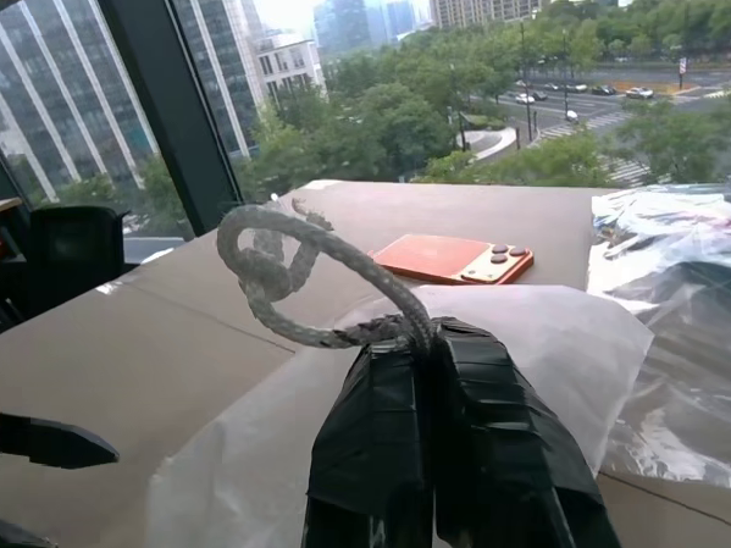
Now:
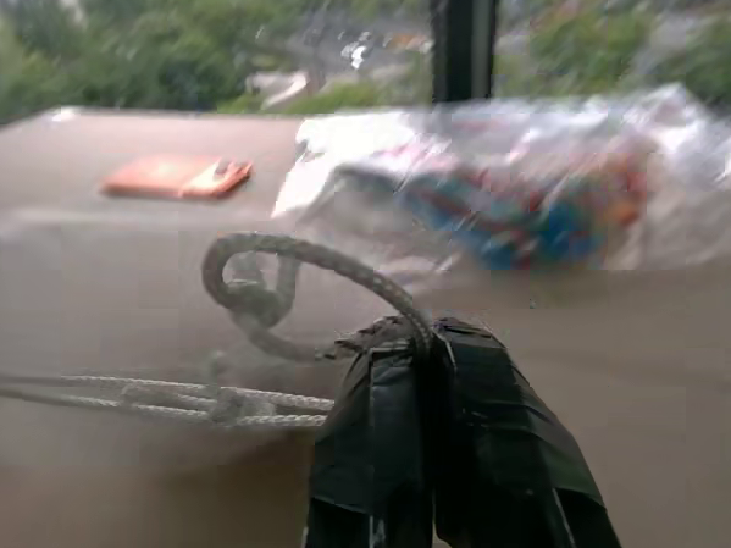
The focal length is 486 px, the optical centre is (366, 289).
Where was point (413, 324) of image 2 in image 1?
on the gripper
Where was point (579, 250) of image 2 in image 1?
out of view
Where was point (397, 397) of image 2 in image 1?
on the gripper
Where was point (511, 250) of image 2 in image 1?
out of view
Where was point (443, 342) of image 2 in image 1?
on the gripper
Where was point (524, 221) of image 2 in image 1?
out of view
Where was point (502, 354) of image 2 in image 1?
on the gripper
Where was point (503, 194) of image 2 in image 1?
out of view
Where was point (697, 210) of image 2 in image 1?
out of view
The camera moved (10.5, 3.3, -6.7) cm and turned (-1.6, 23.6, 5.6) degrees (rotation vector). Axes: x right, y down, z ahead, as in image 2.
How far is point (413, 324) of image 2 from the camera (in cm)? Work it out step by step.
Match in image 1: it moves with the camera, so can't triangulate
Depth by eye ≈ 8.6 cm
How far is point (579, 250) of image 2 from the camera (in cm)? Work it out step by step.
Match in image 1: out of view, so can't triangulate
Depth by eye ≈ 32.3 cm
